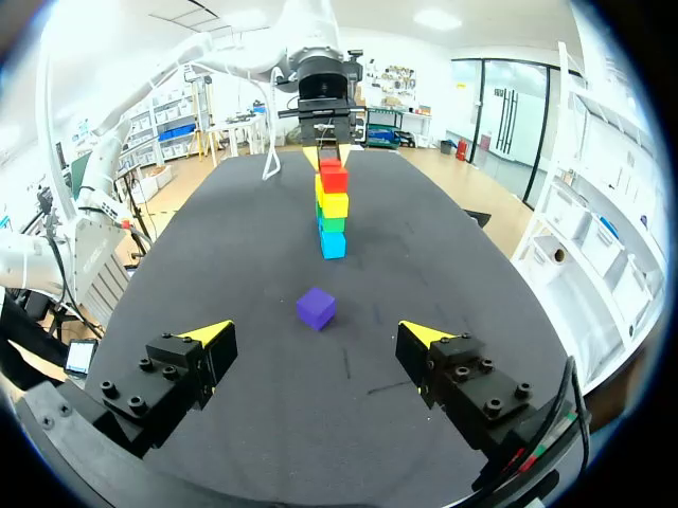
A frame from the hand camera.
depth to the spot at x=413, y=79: 3.48 m.
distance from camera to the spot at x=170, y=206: 2.09 m.
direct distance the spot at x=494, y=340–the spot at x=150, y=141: 4.21 m.
